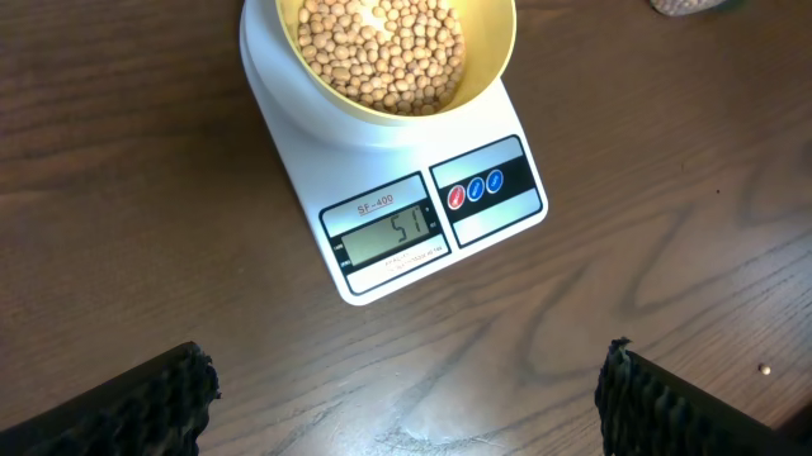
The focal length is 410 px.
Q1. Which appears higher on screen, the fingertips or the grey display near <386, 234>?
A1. The grey display near <386, 234> is higher in the frame.

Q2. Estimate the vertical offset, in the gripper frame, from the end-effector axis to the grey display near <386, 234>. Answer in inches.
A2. It's 1.6 in down.

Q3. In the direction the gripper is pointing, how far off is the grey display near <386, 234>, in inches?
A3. Still 5.9 in.

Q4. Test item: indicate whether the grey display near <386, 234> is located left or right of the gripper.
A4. Easy: left.

